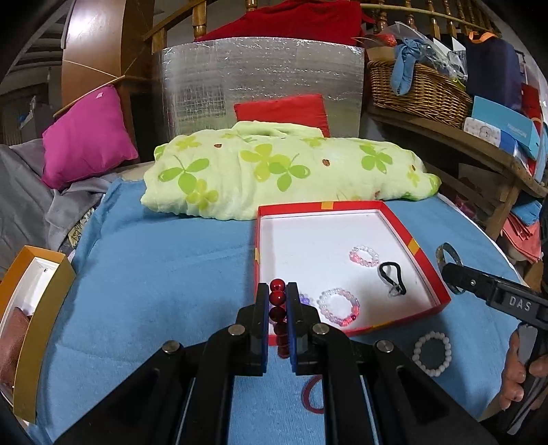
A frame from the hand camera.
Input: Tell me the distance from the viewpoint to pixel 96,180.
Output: Pixel 96,180 sits about 486 millimetres away.
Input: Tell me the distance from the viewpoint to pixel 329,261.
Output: Pixel 329,261 sits about 316 millimetres away.
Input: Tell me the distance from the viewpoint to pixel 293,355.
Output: Pixel 293,355 sits about 68 millimetres away.
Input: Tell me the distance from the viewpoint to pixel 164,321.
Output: Pixel 164,321 sits about 235 millimetres away.
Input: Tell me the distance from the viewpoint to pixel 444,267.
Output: Pixel 444,267 sits about 148 millimetres away.
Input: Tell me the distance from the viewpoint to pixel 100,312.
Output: Pixel 100,312 sits about 231 millimetres away.
